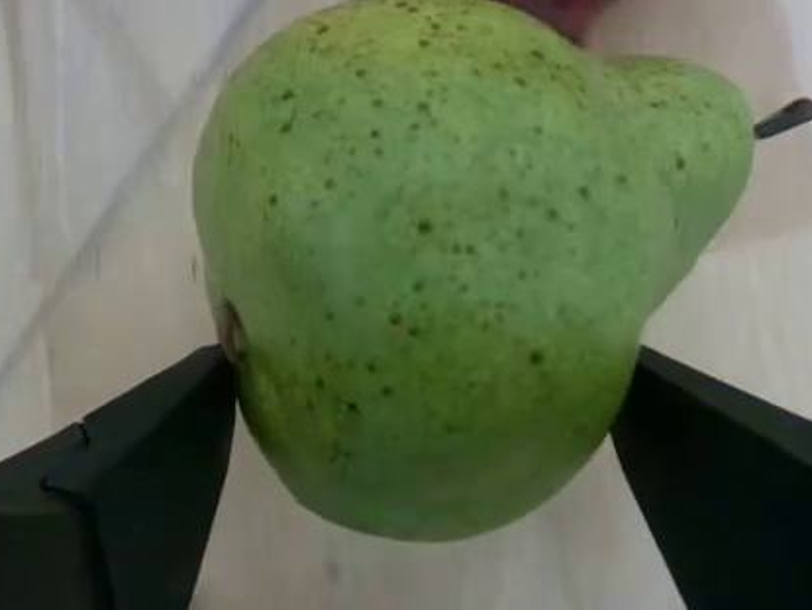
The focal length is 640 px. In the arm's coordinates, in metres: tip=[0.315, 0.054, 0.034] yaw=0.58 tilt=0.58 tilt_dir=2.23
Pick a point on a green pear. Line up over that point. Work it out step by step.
Green pear: at (461, 257)
Going straight down, the gripper lands at: (418, 369)
Offset right in the picture ≈ 0.003 m
Offset up in the picture ≈ 0.010 m
Picture right, in the arm's axes = (cos(yaw), sin(yaw)) = (cos(0.58), sin(0.58)) = (0.836, 0.548)
Picture up, in the arm's axes = (-sin(yaw), cos(yaw)) = (-0.548, 0.836)
Move = offset right × picture right + offset up × picture up = 0.003 × (0.836, 0.548) + 0.010 × (-0.548, 0.836) = (-0.003, 0.010) m
Goal = tip + move = (0.315, 0.054) + (-0.003, 0.010) = (0.312, 0.064) m
Length of the move = √((-0.003)² + 0.010²) = 0.010 m
Already lined up (within 0.02 m)? 0.010 < 0.02, so yes
